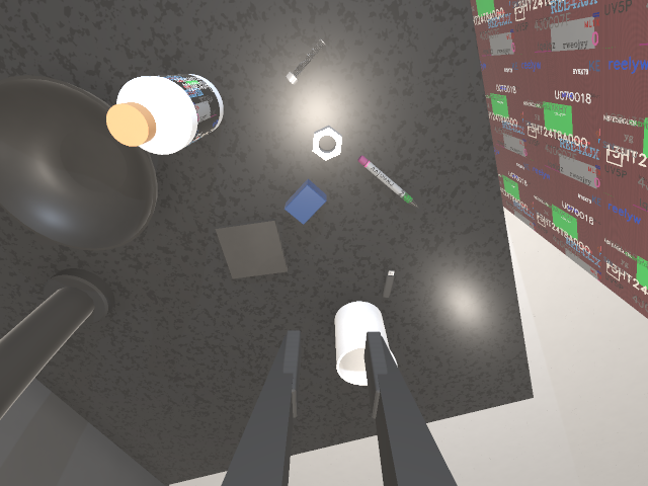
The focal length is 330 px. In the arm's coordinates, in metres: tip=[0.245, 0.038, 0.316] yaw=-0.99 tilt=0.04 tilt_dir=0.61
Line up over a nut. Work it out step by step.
Nut: at (323, 152)
Going straight down, the gripper lands at: (327, 159)
Gap right in the picture ≈ -0.005 m
Gap up in the picture ≈ 0.011 m
Picture right, in the arm's axes = (cos(yaw), sin(yaw)) = (cos(-0.99), sin(-0.99)) = (0.549, -0.836)
Picture up, in the arm's axes = (-sin(yaw), cos(yaw)) = (0.836, 0.549)
Move = gap right × picture right + gap up × picture up = -0.005 × (0.549, -0.836) + 0.011 × (0.836, 0.549) = (0.006, 0.010) m
Target = tip + move = (0.245, 0.038) + (0.006, 0.010) = (0.251, 0.048) m
Length of the move = √(0.006² + 0.010²) = 0.012 m
Lined up to begin with (within 0.02 m)? 0.012 < 0.02, so yes
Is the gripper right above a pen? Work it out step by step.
Pen: at (387, 180)
Going straight down, the gripper lands at: (327, 159)
Gap right in the picture ≈ 0.074 m
Gap up in the picture ≈ -0.024 m
Picture right, in the arm's axes = (cos(yaw), sin(yaw)) = (cos(-0.99), sin(-0.99)) = (0.549, -0.836)
Picture up, in the arm's axes = (-sin(yaw), cos(yaw)) = (0.836, 0.549)
Move = gap right × picture right + gap up × picture up = 0.074 × (0.549, -0.836) + (-0.024) × (0.836, 0.549) = (0.021, -0.075) m
Target = tip + move = (0.245, 0.038) + (0.021, -0.075) = (0.266, -0.037) m
Length of the move = √(0.021² + (-0.075)²) = 0.078 m
Lined up (within 0.02 m)? 0.078 ≥ 0.02, so no
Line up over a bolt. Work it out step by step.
Bolt: at (301, 67)
Going straight down, the gripper lands at: (327, 159)
Gap right in the picture ≈ -0.030 m
Gap up in the picture ≈ 0.097 m
Picture right, in the arm's axes = (cos(yaw), sin(yaw)) = (cos(-0.99), sin(-0.99)) = (0.549, -0.836)
Picture up, in the arm's axes = (-sin(yaw), cos(yaw)) = (0.836, 0.549)
Move = gap right × picture right + gap up × picture up = -0.030 × (0.549, -0.836) + 0.097 × (0.836, 0.549) = (0.065, 0.078) m
Target = tip + move = (0.245, 0.038) + (0.065, 0.078) = (0.310, 0.116) m
Length of the move = √(0.065² + 0.078²) = 0.102 m
Lined up to begin with (within 0.02 m)? 0.102 ≥ 0.02, so no
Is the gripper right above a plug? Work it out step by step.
Plug: at (388, 284)
Going straight down, the gripper lands at: (327, 159)
Gap right in the picture ≈ 0.093 m
Gap up in the picture ≈ -0.178 m
Picture right, in the arm's axes = (cos(yaw), sin(yaw)) = (cos(-0.99), sin(-0.99)) = (0.549, -0.836)
Picture up, in the arm's axes = (-sin(yaw), cos(yaw)) = (0.836, 0.549)
Move = gap right × picture right + gap up × picture up = 0.093 × (0.549, -0.836) + (-0.178) × (0.836, 0.549) = (-0.098, -0.175) m
Target = tip + move = (0.245, 0.038) + (-0.098, -0.175) = (0.147, -0.137) m
Length of the move = √((-0.098)² + (-0.175)²) = 0.201 m
Lined up (within 0.02 m)? 0.201 ≥ 0.02, so no
